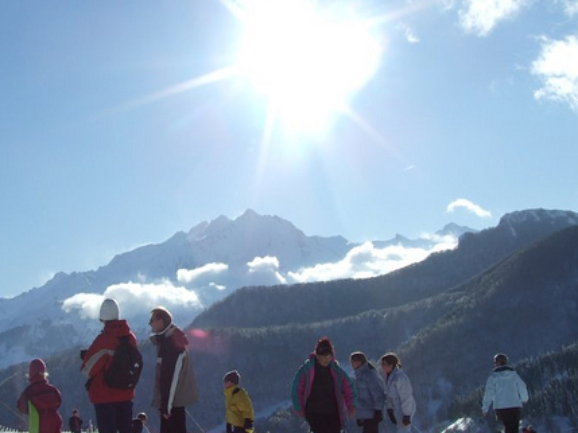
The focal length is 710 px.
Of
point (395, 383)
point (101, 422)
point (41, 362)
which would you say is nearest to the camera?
point (101, 422)

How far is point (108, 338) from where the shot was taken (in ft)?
26.8

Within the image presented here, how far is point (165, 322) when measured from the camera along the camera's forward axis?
9203 mm

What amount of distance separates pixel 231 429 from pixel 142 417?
3.23 m

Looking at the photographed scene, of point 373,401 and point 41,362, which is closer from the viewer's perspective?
point 41,362

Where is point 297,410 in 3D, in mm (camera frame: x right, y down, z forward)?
(109, 2790, 10222)

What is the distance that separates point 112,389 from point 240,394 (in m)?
4.55

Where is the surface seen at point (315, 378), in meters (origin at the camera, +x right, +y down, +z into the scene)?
(0.37, 2.31, 10.16)

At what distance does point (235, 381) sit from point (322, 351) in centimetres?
302

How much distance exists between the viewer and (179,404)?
9.15 meters

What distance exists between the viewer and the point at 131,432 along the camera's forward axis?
8251 millimetres

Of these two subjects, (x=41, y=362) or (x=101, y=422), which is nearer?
(x=101, y=422)

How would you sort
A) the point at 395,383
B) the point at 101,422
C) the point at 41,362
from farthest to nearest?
1. the point at 395,383
2. the point at 41,362
3. the point at 101,422

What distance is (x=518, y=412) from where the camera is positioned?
529 inches

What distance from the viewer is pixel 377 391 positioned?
12.7 m

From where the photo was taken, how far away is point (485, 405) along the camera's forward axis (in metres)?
13.2

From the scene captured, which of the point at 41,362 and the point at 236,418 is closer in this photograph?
the point at 41,362

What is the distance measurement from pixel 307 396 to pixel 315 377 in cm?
29

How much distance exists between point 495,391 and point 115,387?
305 inches

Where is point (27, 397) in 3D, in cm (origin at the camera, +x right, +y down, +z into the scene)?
(-358, 249, 958)

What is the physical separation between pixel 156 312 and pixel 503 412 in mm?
7354

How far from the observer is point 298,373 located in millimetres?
10085

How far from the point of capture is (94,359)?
26.5 feet
